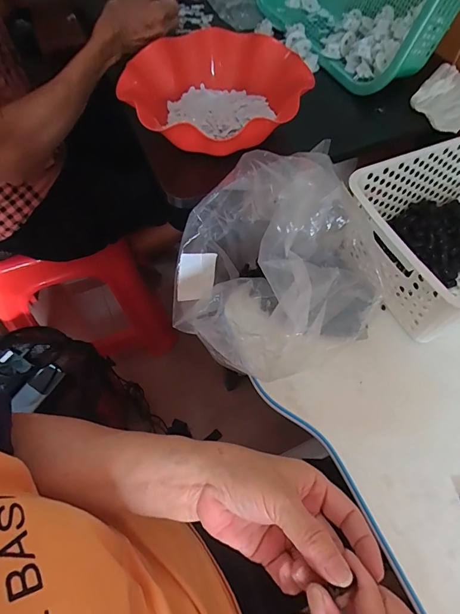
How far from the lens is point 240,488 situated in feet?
0.84

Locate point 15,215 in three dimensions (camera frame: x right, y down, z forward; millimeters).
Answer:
(-389, -166, 688)

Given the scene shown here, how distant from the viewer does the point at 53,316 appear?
130.5cm

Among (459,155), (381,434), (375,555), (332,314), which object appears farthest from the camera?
(459,155)

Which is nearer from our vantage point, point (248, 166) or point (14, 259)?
point (248, 166)

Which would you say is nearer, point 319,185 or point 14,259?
point 319,185

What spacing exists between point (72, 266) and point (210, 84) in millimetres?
450

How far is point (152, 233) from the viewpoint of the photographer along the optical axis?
84.1cm

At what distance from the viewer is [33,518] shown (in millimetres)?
229

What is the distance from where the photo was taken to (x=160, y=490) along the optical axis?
28.2cm

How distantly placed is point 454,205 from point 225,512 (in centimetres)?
54.1

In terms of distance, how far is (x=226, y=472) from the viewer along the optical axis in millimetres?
263

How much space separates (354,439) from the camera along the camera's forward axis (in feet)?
1.34

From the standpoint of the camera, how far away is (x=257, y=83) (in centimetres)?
56.2

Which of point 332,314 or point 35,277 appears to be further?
point 35,277

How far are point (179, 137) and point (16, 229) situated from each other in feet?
1.43

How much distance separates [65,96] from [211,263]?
32.7 cm

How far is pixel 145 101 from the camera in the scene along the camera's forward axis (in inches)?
21.47

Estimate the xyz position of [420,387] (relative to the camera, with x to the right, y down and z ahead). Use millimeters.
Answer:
(215, 90, 427)

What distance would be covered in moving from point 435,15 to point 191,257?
0.47 metres

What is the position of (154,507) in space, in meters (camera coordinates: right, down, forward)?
(-0.057, 0.152, 0.287)

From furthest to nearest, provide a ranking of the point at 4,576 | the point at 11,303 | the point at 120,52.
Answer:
the point at 11,303 > the point at 120,52 > the point at 4,576

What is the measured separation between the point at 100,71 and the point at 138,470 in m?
0.60
